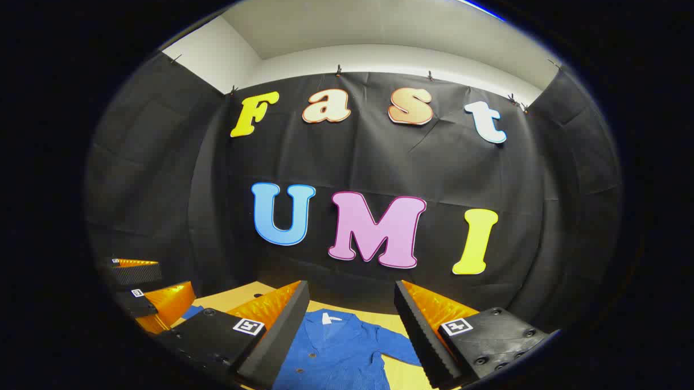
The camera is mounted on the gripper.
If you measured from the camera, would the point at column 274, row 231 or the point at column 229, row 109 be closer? point at column 274, row 231
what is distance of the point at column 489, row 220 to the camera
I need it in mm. 558
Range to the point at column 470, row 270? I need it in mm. 553
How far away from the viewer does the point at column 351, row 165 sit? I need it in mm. 731
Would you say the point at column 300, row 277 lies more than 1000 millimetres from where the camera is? No.
